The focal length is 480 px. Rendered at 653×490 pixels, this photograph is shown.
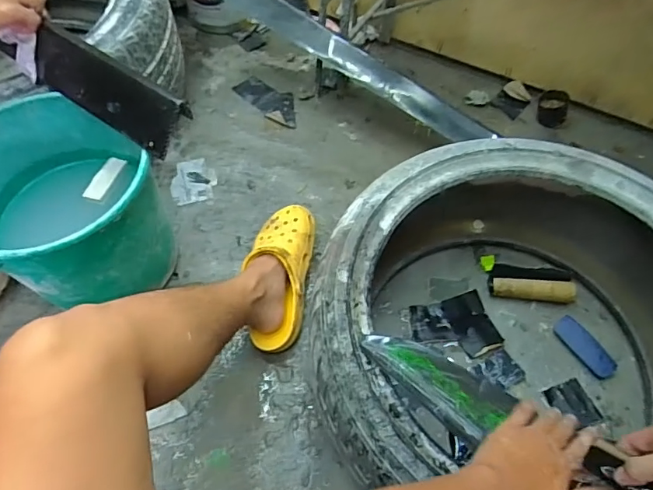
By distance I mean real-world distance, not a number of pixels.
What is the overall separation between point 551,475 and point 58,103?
0.813 metres

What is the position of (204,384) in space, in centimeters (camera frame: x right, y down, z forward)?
(-19.1, 21.9, 76.1)

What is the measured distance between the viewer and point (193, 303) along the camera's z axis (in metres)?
0.576

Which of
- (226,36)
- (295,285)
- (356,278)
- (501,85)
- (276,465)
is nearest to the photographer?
(356,278)

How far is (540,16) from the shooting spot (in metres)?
1.002

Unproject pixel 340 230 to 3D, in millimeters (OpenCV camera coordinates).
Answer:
(20, -19, 655)

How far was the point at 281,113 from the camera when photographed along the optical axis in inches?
42.44

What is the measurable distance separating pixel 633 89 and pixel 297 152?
718 millimetres

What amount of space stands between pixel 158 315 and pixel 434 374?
30.1 cm

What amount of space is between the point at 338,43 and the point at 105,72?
48.1 centimetres

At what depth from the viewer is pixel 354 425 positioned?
0.520 metres

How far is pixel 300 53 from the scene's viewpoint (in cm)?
118.3

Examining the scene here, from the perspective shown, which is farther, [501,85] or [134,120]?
[501,85]

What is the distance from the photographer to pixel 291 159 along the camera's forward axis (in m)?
1.009

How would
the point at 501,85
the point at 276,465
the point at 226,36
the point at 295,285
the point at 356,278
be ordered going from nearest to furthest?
the point at 356,278
the point at 276,465
the point at 295,285
the point at 501,85
the point at 226,36

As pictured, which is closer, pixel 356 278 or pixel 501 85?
pixel 356 278

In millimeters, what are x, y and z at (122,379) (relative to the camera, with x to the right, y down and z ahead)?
(-170, 112, 408)

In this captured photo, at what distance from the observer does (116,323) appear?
43.2cm

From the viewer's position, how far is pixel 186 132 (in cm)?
104.0

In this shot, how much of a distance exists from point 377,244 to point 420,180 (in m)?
0.123

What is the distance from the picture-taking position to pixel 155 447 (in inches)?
27.90

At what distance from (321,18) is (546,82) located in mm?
519

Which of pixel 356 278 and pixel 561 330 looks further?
pixel 561 330
